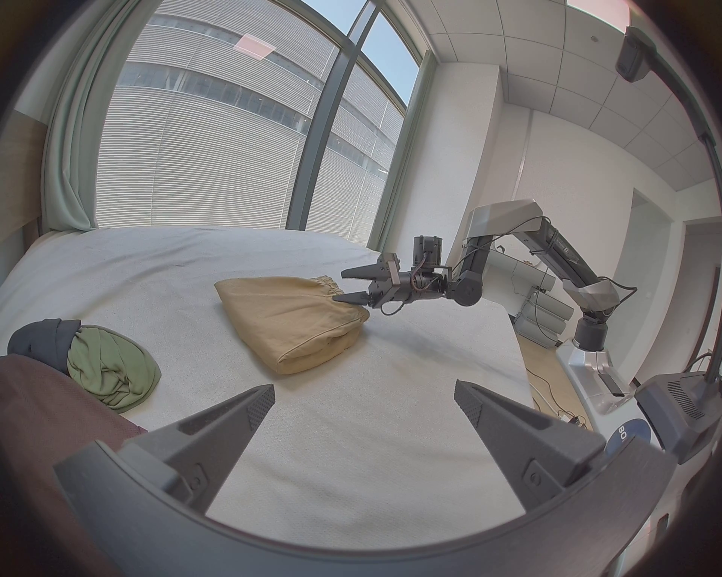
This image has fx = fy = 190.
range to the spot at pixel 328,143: 50.9 in
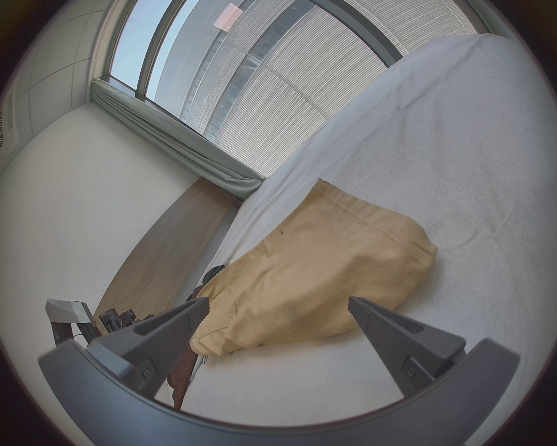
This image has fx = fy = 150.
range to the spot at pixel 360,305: 2.9 in
